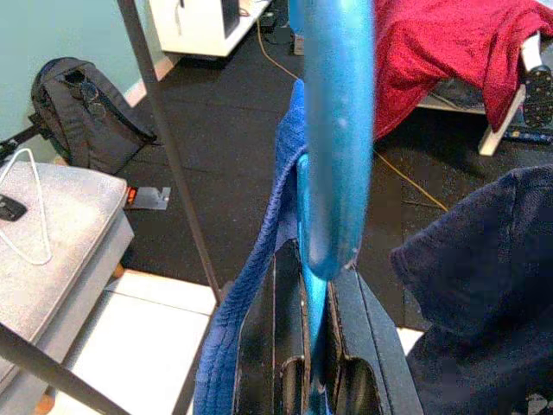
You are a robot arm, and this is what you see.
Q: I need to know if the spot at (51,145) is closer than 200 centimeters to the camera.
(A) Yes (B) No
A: A
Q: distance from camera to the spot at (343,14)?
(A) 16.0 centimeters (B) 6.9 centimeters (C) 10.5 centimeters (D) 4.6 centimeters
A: B
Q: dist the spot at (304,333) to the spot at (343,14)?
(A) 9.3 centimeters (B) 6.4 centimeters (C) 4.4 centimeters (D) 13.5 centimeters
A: B
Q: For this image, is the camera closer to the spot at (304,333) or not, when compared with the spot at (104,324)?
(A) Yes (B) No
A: A
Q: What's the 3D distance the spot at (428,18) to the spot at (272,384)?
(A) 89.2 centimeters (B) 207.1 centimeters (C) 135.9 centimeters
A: C
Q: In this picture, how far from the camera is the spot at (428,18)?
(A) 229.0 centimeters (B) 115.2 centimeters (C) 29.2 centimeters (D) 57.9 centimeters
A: B
